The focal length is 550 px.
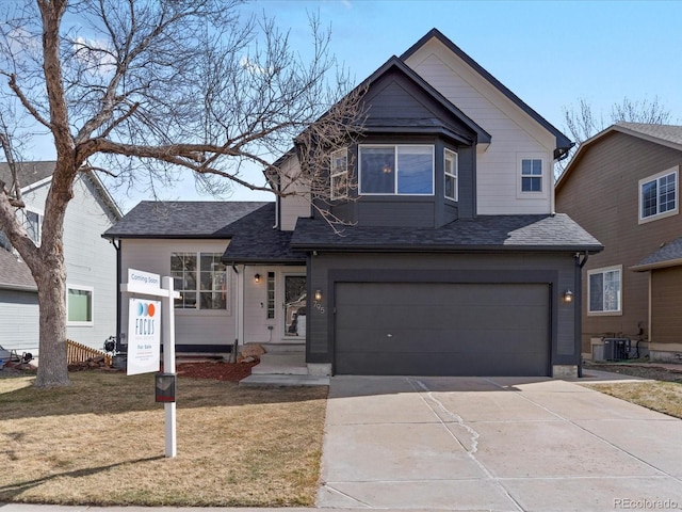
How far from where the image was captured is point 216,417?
8.22 m

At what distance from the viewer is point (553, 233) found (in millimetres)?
12961

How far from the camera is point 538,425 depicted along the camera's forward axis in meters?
7.92

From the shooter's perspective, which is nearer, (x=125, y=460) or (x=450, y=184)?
(x=125, y=460)

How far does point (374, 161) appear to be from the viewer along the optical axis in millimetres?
13148

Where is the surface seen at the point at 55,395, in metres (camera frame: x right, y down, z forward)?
(-5.04, 2.46, 9.80)

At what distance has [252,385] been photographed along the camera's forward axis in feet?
36.2

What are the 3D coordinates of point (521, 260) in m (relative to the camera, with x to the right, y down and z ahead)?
(4.07, 0.11, 12.48)

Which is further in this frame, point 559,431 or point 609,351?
point 609,351

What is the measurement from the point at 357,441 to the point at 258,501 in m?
2.30

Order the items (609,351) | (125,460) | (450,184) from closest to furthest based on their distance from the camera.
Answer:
(125,460), (450,184), (609,351)

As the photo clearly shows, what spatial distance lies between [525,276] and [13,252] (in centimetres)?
1680

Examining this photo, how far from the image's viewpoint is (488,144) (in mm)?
14250

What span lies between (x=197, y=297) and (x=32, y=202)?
761cm

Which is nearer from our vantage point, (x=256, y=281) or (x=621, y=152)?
(x=256, y=281)

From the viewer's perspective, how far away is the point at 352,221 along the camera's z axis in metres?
13.0

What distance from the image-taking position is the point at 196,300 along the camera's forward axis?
16219 mm

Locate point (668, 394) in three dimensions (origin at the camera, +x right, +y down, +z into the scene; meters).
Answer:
(6.02, 2.53, 10.18)

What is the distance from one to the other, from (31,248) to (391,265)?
24.0 ft

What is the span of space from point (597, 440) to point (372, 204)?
7375 millimetres

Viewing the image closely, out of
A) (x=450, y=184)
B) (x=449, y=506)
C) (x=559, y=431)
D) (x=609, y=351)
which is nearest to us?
(x=449, y=506)

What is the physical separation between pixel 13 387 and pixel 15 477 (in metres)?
5.83

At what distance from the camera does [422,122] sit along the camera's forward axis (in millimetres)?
13289
